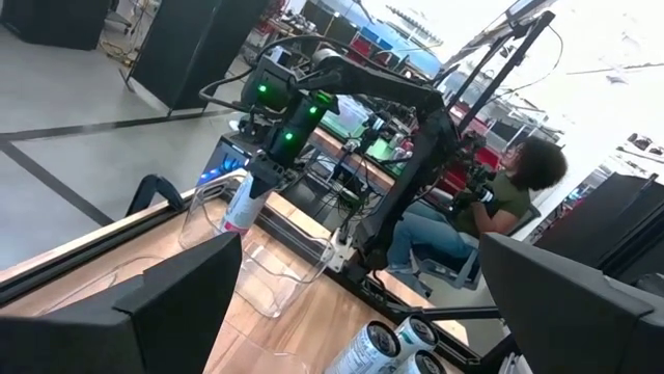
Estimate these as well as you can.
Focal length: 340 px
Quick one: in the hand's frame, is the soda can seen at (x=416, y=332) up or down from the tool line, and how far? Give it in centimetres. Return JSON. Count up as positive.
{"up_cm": -31.1}
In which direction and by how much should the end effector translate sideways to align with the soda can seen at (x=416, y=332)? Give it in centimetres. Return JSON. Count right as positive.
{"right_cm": 11.0}
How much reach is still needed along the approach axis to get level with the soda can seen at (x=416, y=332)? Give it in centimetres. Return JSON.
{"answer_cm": 29.6}
